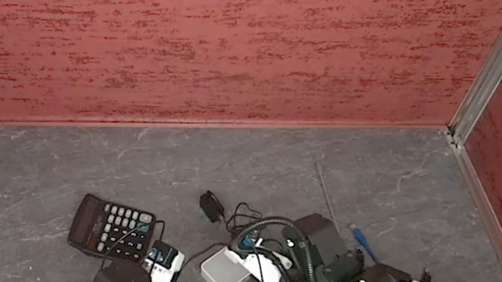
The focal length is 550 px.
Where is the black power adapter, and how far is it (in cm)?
(209, 204), 106.2 cm
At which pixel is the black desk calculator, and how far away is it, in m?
(101, 227), 1.037 m
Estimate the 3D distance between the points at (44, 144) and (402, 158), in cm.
78.2
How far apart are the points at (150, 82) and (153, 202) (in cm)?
26.2
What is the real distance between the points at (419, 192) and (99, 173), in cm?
66.6
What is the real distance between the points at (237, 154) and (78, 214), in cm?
37.7
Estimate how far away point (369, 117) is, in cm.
126.3
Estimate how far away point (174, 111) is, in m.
1.254
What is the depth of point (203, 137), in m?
1.234
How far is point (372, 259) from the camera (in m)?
1.029
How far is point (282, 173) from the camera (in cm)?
115.9
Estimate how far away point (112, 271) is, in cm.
67.9
